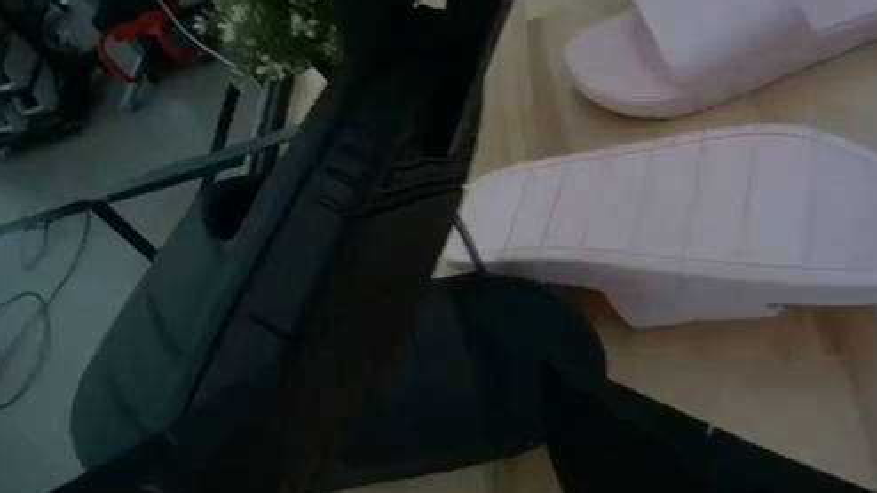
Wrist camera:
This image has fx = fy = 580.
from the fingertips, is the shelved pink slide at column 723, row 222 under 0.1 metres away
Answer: nope
